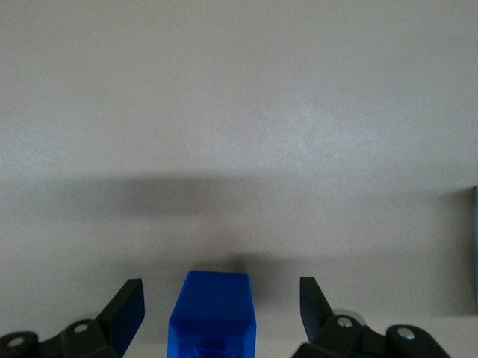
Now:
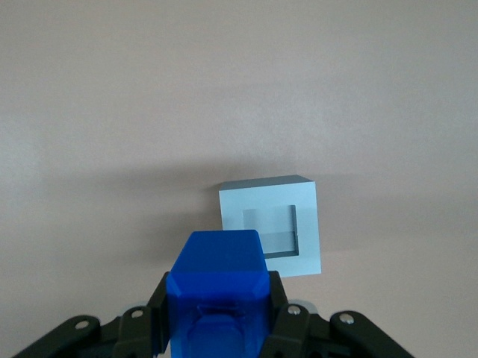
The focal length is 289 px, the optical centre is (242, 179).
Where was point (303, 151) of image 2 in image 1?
out of view
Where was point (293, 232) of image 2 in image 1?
out of view
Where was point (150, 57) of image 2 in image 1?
out of view
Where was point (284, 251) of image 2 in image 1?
out of view
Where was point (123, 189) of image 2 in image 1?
[314, 189]
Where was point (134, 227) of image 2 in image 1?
[325, 252]
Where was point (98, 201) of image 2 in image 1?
[271, 206]
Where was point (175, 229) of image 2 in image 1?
[389, 259]
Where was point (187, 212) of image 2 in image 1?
[410, 233]
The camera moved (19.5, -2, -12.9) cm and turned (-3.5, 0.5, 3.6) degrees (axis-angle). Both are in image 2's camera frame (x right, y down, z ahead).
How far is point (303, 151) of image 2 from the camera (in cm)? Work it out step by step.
Same point in image 1: out of view, so can't triangulate
Depth ≈ 34.5 cm
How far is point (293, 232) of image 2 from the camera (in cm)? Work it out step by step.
Same point in image 1: out of view, so can't triangulate
Depth ≈ 28.3 cm
